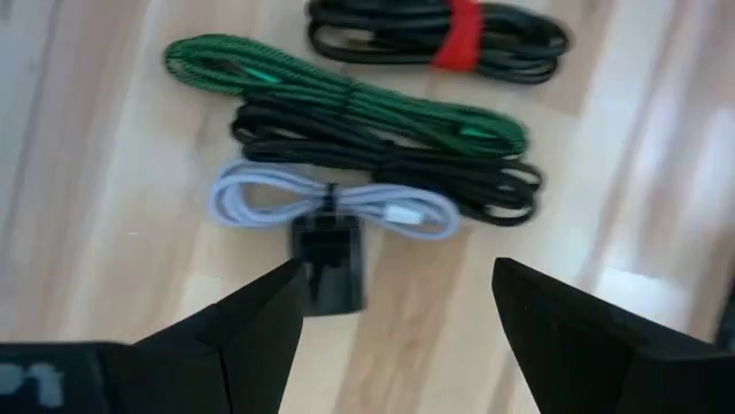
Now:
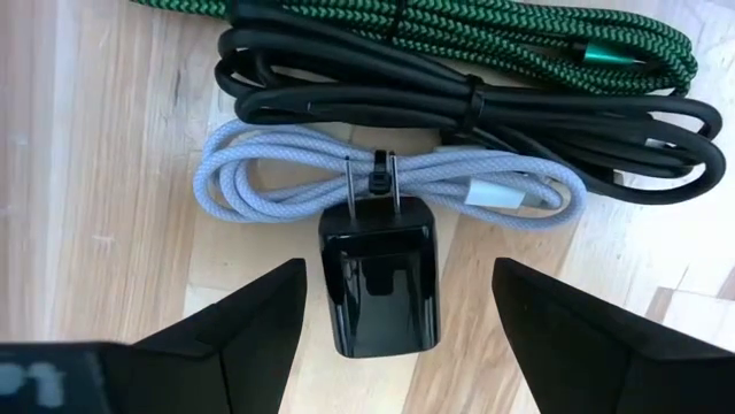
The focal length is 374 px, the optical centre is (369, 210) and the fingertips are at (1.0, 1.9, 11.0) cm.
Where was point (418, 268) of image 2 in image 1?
[350, 256]
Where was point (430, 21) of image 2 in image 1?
[364, 106]
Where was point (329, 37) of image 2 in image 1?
[302, 112]
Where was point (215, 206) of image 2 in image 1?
[220, 214]
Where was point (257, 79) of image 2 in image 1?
[257, 134]
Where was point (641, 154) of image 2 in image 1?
[494, 194]
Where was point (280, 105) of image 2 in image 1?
[270, 150]
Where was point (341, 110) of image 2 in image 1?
[308, 156]
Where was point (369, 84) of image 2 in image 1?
[326, 141]
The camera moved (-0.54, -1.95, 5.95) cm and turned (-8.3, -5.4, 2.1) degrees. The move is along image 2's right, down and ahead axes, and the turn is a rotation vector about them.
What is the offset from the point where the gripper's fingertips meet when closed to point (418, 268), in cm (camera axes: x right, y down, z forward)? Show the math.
In image 1: (350, 256)
Lens distortion: small
Without the rotation = (350, 256) rotated by (8.3, 5.4, -2.1) degrees = (386, 202)
Disparity in y = 202 - 268 = -66 px
Pixels from centre = 202 - 210 = -8 px
Depth = (focal length · move down - pixels from centre · move ahead) / disparity = (374 · (-1.95) - (-8) · 5.95) / (-66) = (-729.3 - (-47.6)) / (-66) = -681.7 / (-66) = 10.3 cm
Right of the camera = (x - centre x) · depth / focal length = (418 - 369) · 10.3 / 374 = 1.3 cm
Down from the camera = (y - centre y) · depth / focal length = (268 - 210) · 10.3 / 374 = 1.6 cm
Offset = (right, down, depth) - fingertips = (1.3, 1.6, 10.3) - (1.0, 1.9, 11.0) = (0.3, -0.3, -0.7) cm
If I closed now, would that point be between the fingertips? yes
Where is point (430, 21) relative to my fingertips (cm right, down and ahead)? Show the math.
In image 1: (364, 106)
Lens distortion: small
Without the rotation = (364, 106) rotated by (8.3, 5.4, -2.1) degrees = (395, 44)
Disparity in x = 395 - 430 = -35 px
Pixels from centre = 395 - 369 = 26 px
Depth = (focal length · move right - pixels from centre · move ahead) / disparity = (374 · (-0.54) - 26 · 5.95) / (-35) = (-201.96 - 154.7) / (-35) = -356.66 / (-35) = 10.2 cm
Right of the camera = (x - centre x) · depth / focal length = (430 - 369) · 10.2 / 374 = 1.7 cm
Down from the camera = (y - centre y) · depth / focal length = (21 - 210) · 10.2 / 374 = -5.2 cm
Offset = (right, down, depth) - fingertips = (1.7, -5.2, 10.2) - (1.0, 1.9, 11.0) = (0.7, -7.1, -0.8) cm
If I closed now, would that point be between the fingertips? no
